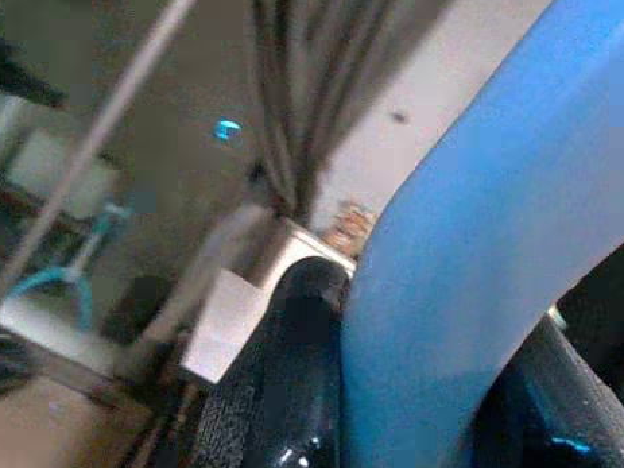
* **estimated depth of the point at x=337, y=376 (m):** 0.061
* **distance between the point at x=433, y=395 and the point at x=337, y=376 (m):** 0.011
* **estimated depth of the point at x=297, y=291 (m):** 0.072
